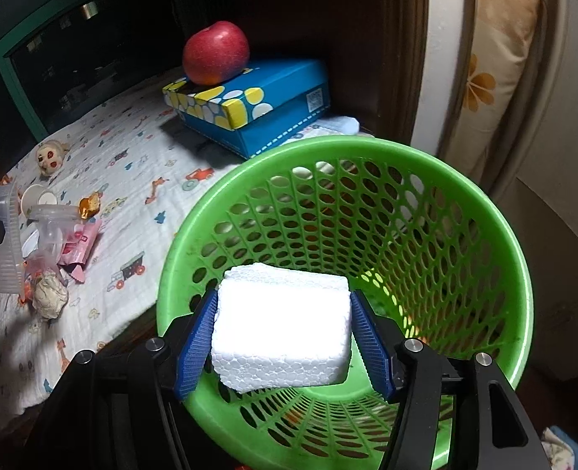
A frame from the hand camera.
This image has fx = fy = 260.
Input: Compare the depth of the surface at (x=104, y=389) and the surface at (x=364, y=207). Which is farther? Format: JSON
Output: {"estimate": "surface at (x=364, y=207)"}
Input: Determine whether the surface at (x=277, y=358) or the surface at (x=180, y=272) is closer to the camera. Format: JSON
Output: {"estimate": "surface at (x=277, y=358)"}
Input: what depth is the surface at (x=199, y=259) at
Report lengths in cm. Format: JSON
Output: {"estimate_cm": 19}
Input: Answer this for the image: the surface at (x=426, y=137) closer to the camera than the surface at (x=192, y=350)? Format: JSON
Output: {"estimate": false}
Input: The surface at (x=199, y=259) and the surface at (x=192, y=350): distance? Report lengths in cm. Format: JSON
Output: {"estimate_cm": 12}
